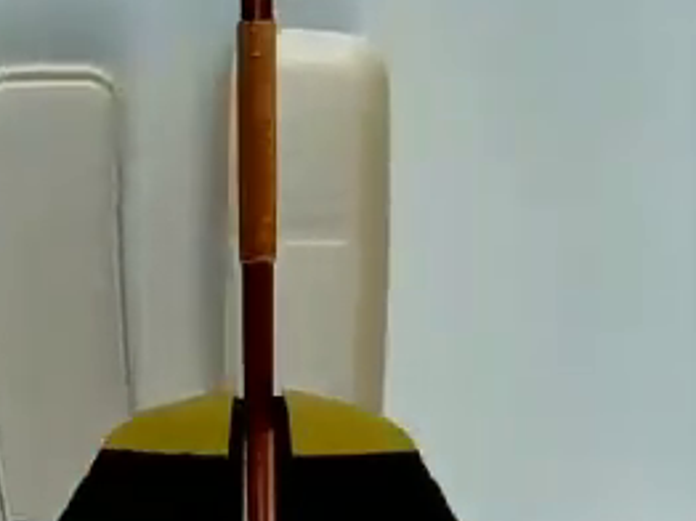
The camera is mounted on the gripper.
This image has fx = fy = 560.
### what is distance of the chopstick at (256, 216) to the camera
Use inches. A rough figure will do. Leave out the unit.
5

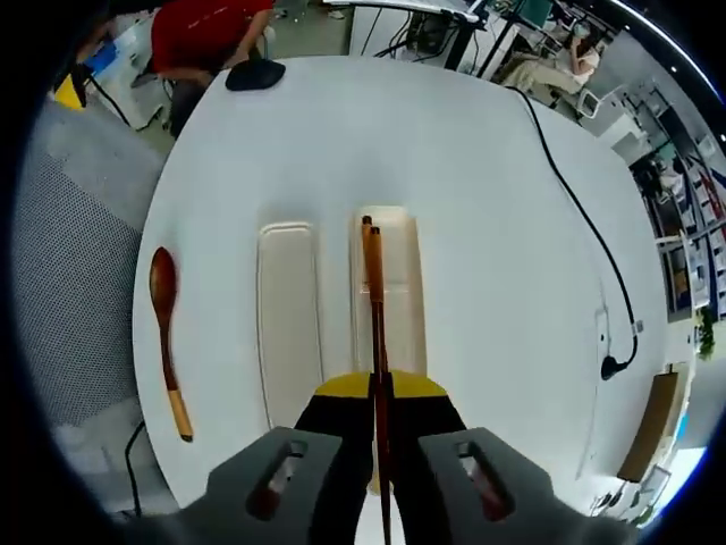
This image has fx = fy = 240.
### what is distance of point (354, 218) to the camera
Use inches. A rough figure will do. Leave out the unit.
8

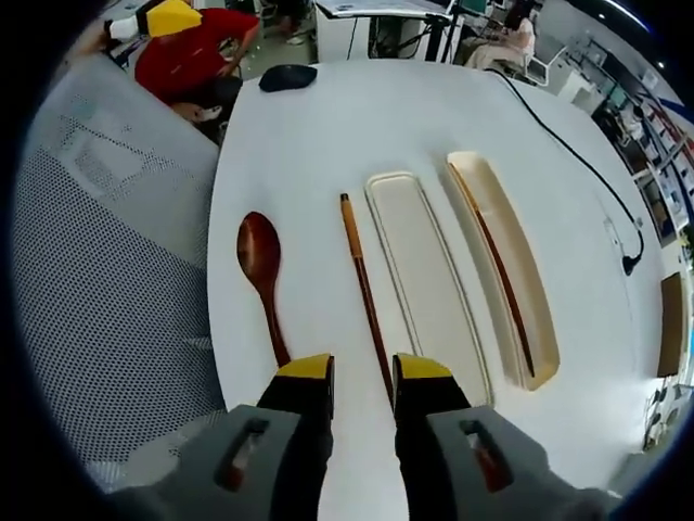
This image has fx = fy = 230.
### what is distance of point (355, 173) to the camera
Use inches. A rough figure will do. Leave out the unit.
9

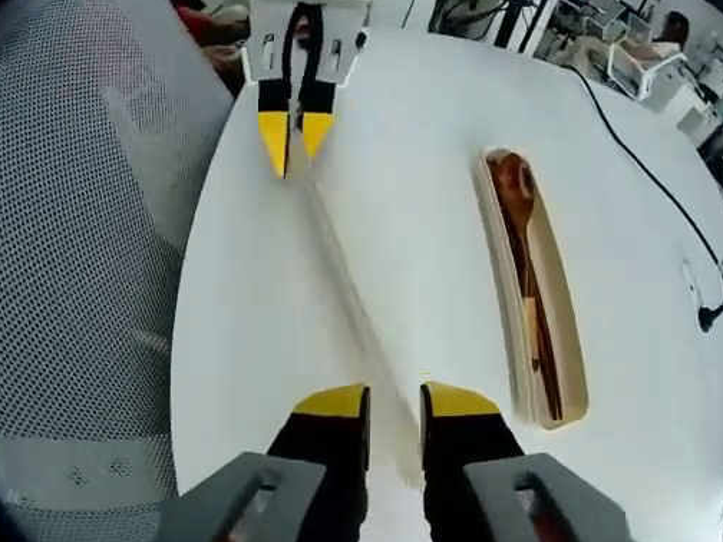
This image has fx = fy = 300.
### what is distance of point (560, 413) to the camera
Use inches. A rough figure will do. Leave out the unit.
7

